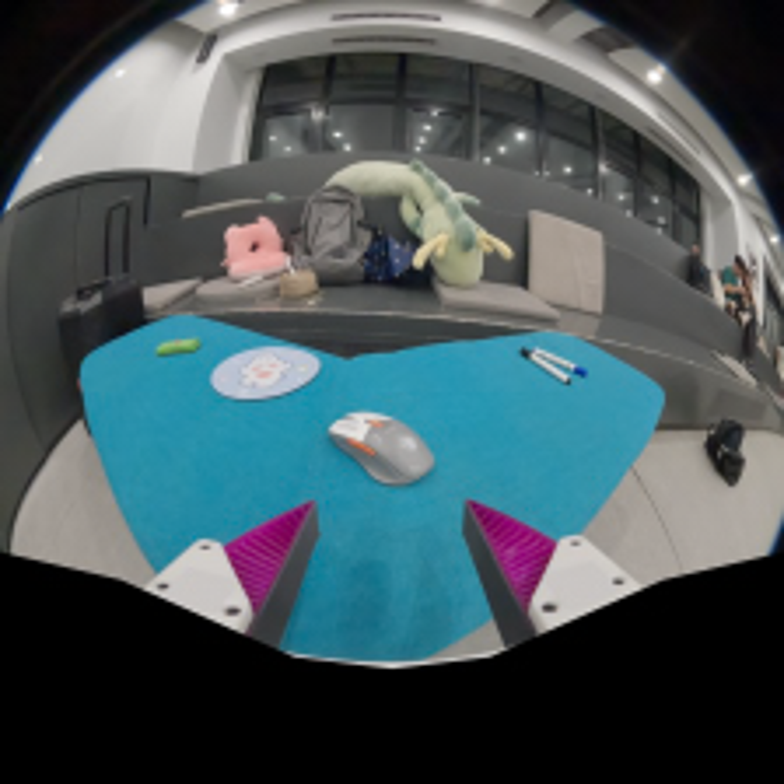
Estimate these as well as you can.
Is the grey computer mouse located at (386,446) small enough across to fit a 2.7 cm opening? No.
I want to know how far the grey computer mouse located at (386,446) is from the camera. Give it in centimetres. I'd say 30.9 cm.
